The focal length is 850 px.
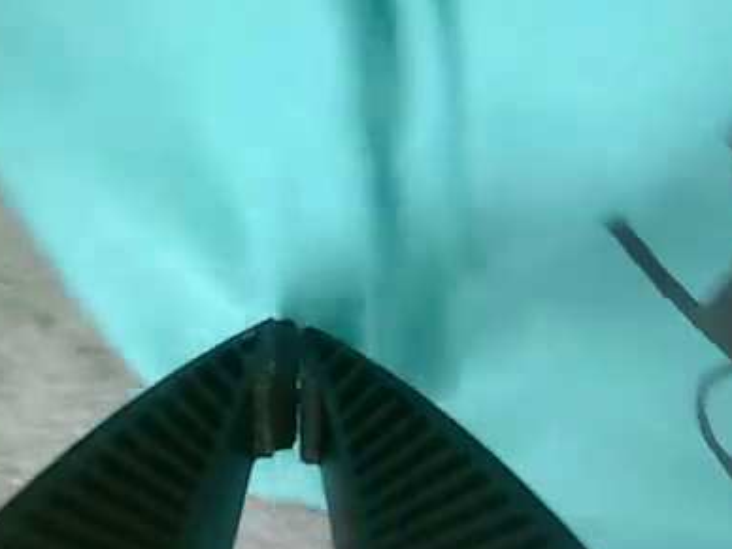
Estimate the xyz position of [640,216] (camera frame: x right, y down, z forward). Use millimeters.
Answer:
(44, -9, 136)

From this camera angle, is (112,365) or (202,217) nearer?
(202,217)

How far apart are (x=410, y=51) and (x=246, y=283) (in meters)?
0.052

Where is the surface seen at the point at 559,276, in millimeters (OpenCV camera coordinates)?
(32, 0, 140)

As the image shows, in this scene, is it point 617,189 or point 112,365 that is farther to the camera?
point 112,365

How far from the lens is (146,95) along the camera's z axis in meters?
0.132

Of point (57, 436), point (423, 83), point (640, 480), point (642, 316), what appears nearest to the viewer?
point (423, 83)

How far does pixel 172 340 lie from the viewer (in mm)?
166

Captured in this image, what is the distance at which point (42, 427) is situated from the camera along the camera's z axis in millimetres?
193

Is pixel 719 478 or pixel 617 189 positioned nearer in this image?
pixel 617 189

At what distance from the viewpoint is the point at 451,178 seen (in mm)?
134

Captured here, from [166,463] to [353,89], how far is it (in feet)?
0.198

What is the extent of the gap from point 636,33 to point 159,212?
8.3 centimetres

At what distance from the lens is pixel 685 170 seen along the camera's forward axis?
0.425ft

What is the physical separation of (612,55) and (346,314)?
0.205 ft

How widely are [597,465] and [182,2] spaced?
11.5 centimetres

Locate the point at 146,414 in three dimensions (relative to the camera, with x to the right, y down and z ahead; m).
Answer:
(-0.027, 0.017, 0.107)

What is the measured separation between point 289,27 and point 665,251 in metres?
0.071

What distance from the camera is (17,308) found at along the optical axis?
0.551ft

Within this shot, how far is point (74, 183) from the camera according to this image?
14.5 centimetres

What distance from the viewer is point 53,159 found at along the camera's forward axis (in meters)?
0.142

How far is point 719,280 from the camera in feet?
0.468

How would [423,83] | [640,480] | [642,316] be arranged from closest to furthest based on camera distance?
[423,83], [642,316], [640,480]
